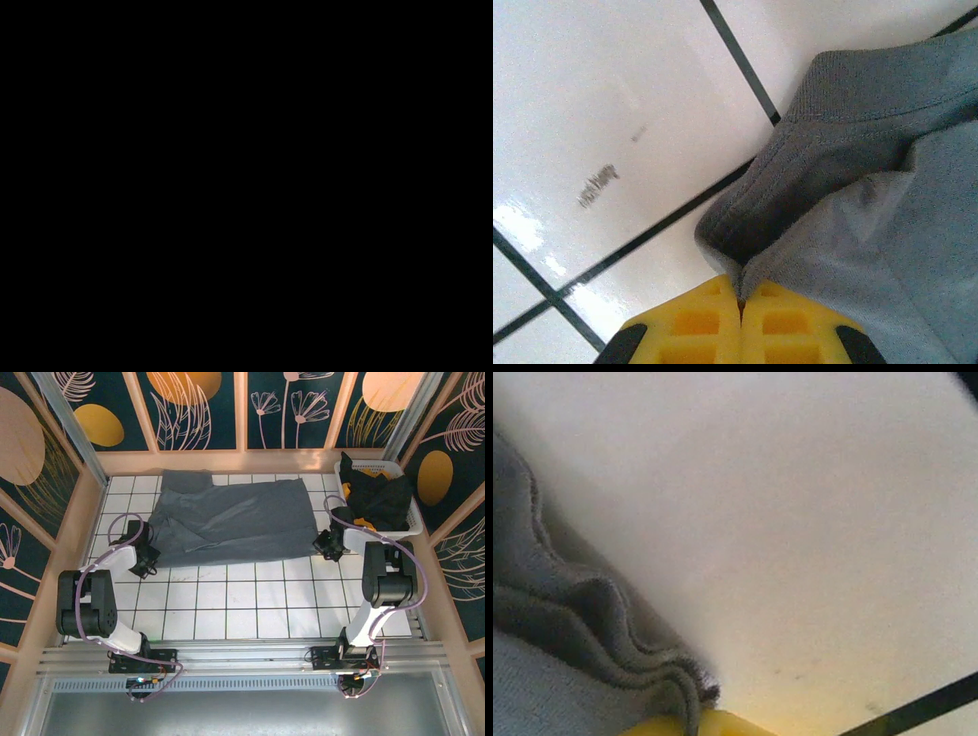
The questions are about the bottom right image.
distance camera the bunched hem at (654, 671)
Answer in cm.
That's 9.2 cm.
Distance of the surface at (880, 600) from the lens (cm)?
Roughly 8.3 cm from the viewpoint.
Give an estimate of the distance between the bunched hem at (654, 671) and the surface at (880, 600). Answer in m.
Looks like 0.039 m.
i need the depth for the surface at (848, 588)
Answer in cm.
Estimated at 8.4 cm.
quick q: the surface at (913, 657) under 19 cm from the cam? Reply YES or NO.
YES.
